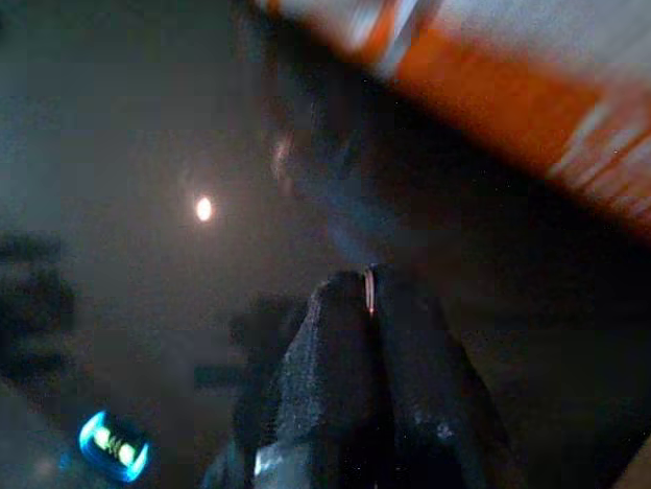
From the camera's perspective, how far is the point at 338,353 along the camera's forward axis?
0.219ft

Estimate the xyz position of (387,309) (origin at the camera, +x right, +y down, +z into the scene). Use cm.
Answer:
(1.1, 1.2, 7.8)

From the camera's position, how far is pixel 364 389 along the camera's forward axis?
0.063 metres

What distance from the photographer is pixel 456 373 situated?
6.2 centimetres

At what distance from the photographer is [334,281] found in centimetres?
8.4

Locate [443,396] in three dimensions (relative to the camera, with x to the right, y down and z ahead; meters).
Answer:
(0.017, 0.021, 0.059)

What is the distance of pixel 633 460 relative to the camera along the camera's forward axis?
0.473 feet

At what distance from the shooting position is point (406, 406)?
0.061m

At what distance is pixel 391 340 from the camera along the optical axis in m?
0.070

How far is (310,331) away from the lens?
7.0 centimetres

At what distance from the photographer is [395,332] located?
0.071m
